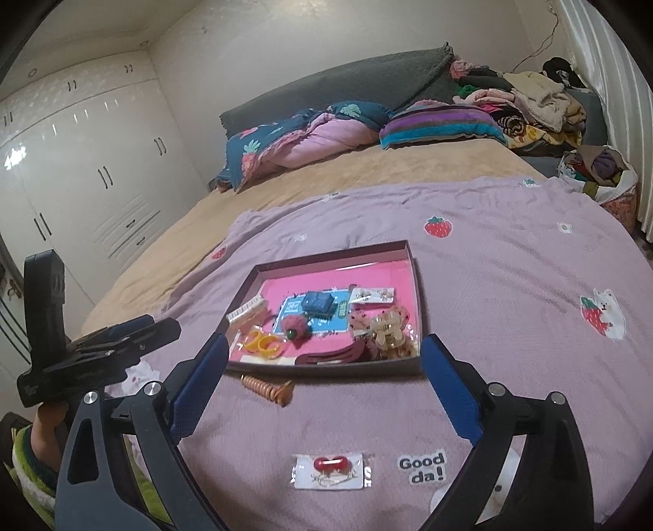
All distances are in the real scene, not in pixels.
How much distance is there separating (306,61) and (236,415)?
2428 mm

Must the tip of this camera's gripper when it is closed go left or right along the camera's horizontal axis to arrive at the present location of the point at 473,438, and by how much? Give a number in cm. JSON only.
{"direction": "right", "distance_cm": 4.6}

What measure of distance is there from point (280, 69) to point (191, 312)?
7.435ft

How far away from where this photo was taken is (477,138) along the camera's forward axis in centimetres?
89.8

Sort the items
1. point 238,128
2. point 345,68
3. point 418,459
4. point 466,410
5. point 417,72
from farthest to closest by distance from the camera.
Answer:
point 238,128 > point 345,68 > point 417,72 > point 418,459 > point 466,410

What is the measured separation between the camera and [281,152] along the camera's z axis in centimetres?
126.2

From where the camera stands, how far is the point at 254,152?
1256mm

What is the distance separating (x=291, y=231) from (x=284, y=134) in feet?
2.91

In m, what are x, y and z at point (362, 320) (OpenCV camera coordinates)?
(0.050, 0.069, 0.321)

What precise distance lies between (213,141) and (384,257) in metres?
2.70

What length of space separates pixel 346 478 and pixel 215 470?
0.533 ft

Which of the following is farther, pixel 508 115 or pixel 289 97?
pixel 289 97

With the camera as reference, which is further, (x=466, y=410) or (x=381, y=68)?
(x=381, y=68)

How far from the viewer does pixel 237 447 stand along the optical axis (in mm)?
237

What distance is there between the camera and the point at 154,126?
6.468ft

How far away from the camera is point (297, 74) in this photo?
174.0cm

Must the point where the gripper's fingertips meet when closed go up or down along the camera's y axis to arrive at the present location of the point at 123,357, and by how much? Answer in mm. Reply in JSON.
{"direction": "down", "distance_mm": 18}

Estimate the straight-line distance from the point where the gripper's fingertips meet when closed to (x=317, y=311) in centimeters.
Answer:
24.5

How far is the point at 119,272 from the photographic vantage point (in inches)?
66.97

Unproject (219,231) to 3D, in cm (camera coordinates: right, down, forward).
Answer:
(-41.4, -14.4, 92.3)

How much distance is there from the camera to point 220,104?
2.04 metres

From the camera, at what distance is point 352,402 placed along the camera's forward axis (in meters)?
0.25

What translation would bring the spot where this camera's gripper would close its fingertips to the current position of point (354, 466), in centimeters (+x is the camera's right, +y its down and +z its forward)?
(2.8, 16.0, 6.1)

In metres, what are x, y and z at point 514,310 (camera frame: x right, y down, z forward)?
(0.251, 0.055, 0.257)

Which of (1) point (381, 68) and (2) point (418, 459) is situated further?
(1) point (381, 68)

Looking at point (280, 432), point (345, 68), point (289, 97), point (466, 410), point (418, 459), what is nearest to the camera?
point (466, 410)

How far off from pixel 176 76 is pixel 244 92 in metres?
1.03
